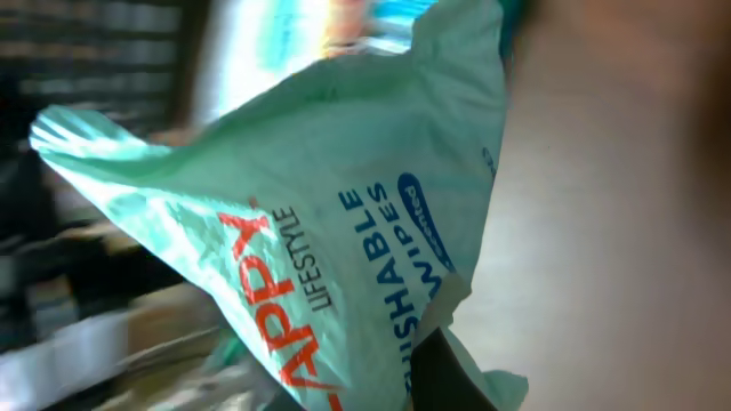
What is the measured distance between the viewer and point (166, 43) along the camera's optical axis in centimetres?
32.7

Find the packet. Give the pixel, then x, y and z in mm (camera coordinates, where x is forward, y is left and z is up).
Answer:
(331, 206), at (74, 6, 0)

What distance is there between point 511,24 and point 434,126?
120 millimetres

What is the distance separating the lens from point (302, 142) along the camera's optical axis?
78 millimetres

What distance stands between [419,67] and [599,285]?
0.457 ft

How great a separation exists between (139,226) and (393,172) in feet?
0.188

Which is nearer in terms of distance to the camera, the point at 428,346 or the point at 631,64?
the point at 428,346

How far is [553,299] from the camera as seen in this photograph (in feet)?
0.603

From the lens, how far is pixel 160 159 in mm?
80

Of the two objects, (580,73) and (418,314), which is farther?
(580,73)

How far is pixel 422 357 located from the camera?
6.8cm

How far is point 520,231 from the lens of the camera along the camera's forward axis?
0.191 m

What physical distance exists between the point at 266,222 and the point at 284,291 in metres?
0.014

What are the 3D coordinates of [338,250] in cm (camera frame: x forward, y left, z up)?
(7.1, 0.4, -0.9)

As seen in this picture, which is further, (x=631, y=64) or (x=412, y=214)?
(x=631, y=64)

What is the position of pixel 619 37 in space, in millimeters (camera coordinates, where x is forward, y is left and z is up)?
(147, -103, 67)

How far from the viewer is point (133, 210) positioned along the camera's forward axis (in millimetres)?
80

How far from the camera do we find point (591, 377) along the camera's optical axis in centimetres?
17.7
